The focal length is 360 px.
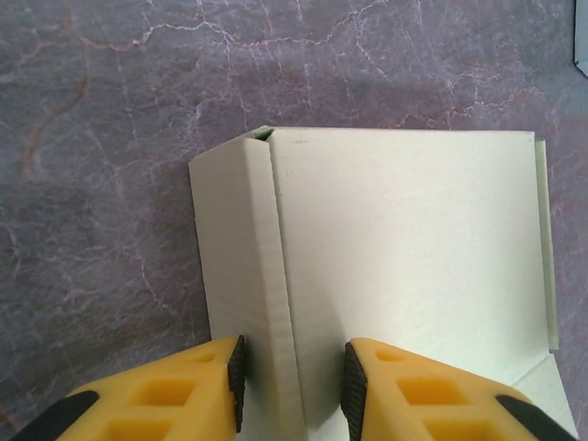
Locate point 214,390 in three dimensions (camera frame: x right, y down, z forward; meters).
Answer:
(-0.013, 0.030, 0.065)

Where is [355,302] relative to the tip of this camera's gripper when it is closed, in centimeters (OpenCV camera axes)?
(1.6, -1.3, 0.1)

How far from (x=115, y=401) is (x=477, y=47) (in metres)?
0.245

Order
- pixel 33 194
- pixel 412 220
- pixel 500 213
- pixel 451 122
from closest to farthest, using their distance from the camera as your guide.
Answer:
pixel 33 194 < pixel 412 220 < pixel 500 213 < pixel 451 122

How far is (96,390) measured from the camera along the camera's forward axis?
6.4cm

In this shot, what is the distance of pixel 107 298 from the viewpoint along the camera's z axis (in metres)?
0.097

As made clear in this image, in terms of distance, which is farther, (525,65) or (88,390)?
(525,65)

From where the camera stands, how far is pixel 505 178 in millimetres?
143

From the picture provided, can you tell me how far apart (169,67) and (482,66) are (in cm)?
19.1

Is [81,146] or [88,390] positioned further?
[81,146]

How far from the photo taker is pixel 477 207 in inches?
5.12

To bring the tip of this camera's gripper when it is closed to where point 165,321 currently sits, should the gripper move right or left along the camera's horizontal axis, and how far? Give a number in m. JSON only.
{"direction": "left", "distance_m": 0.038}

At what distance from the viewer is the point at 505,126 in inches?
9.06

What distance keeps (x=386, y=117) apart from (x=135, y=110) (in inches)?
4.26

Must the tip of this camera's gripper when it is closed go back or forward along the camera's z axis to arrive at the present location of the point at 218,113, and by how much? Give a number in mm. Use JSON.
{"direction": "forward", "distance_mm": 23}

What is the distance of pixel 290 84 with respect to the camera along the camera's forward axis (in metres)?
0.133

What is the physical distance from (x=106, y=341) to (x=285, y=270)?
0.055m

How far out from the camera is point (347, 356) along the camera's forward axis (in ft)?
0.276

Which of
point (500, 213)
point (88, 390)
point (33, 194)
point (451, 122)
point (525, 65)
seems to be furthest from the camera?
point (525, 65)

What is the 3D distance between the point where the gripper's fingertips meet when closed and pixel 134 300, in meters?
0.047

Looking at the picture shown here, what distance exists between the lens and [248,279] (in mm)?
86

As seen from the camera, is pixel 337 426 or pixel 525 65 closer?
pixel 337 426

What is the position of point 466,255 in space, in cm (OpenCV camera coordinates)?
(6.2, 1.2, 12.6)

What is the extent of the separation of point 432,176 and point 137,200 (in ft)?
0.295

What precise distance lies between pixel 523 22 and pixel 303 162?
0.257 m

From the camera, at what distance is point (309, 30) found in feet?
0.454

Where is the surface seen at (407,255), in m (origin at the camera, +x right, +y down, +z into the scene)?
(0.035, 0.010, 0.107)
